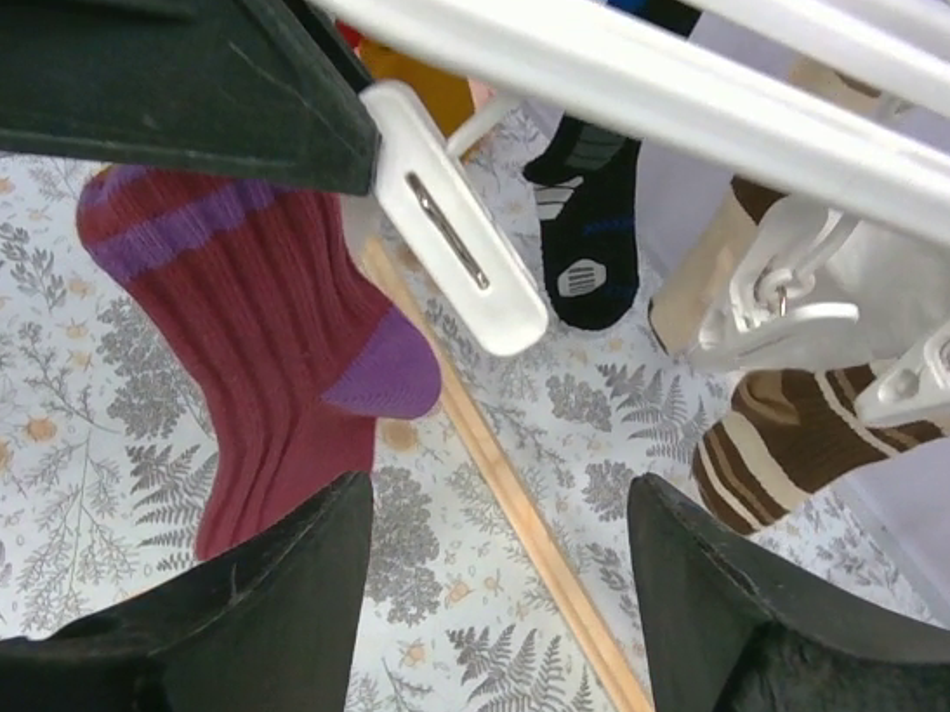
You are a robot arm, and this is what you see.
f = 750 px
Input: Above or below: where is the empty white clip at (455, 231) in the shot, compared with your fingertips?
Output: Above.
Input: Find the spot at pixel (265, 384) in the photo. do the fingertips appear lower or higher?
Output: Lower.
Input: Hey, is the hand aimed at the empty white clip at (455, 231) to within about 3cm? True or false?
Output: False.
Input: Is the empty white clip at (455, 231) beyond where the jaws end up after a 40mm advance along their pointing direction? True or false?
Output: False.
